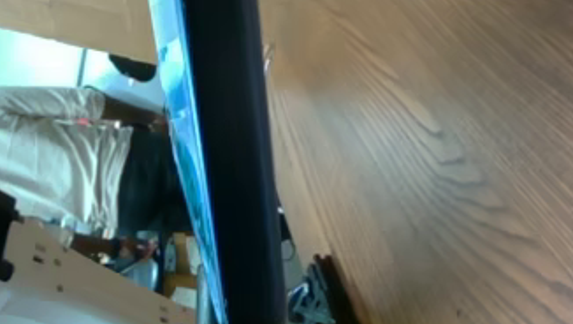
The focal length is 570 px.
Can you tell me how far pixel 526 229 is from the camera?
0.39 meters

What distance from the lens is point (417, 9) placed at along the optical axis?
0.54 meters

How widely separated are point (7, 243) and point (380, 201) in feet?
1.08

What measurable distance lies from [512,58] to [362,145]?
0.660 feet

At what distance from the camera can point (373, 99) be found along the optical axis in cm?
59.3

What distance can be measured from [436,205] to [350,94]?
201mm

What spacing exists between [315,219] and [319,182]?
43mm

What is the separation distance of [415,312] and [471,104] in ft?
0.57

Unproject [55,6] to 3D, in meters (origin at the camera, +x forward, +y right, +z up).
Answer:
(0.754, -0.319, 0.215)

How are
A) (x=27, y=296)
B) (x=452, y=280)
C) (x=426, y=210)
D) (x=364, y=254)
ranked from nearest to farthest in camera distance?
(x=27, y=296) → (x=452, y=280) → (x=426, y=210) → (x=364, y=254)

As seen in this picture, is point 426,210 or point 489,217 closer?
point 489,217

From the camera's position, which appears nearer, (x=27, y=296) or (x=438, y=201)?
(x=27, y=296)

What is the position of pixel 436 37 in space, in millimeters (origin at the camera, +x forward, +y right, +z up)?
(508, 129, 108)

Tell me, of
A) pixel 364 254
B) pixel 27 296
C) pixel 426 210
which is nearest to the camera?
pixel 27 296

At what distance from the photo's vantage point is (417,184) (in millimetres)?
505

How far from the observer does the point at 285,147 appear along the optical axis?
788 millimetres

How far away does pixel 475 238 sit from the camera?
43.2 cm

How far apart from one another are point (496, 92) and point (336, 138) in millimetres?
242

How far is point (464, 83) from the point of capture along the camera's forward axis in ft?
1.54

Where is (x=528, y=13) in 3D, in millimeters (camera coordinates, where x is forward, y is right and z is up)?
(417, 168, 105)

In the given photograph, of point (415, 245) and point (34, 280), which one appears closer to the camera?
point (34, 280)

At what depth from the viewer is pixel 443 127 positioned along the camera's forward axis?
484 millimetres

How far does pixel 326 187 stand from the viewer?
0.66 meters
